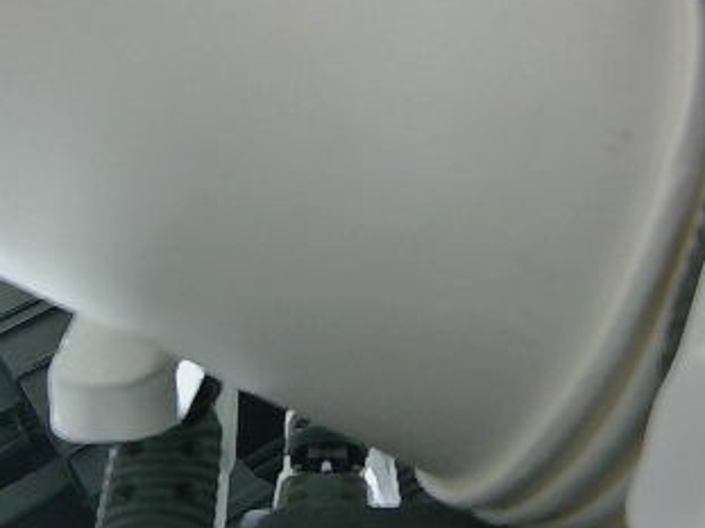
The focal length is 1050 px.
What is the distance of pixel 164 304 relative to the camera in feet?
0.419

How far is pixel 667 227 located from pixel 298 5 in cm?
4.5

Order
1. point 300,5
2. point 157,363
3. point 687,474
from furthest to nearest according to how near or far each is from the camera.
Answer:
point 157,363 → point 300,5 → point 687,474

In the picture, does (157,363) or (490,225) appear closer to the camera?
(490,225)

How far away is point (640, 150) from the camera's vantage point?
0.349ft

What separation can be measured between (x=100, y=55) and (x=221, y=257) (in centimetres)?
2.6

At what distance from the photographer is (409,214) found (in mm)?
111

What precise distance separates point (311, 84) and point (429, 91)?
0.041ft

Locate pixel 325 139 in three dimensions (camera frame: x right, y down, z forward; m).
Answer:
(-0.003, -0.013, 0.111)

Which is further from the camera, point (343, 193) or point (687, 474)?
point (343, 193)

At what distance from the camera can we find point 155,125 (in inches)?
4.51

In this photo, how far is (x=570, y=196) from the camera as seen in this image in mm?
109

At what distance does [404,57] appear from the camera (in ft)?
0.360

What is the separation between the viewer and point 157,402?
152 mm

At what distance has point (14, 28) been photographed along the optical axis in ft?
0.378

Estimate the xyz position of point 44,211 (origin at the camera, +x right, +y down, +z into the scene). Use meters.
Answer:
(-0.036, -0.006, 0.124)

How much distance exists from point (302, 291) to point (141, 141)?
0.96 inches

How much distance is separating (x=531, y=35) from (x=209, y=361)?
0.058m

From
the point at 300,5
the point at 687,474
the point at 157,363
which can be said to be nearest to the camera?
the point at 687,474

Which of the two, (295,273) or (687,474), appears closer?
(687,474)

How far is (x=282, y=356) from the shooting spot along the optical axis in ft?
0.415

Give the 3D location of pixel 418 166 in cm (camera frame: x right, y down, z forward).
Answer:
(0.7, -1.0, 11.0)

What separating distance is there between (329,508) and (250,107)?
0.144 feet
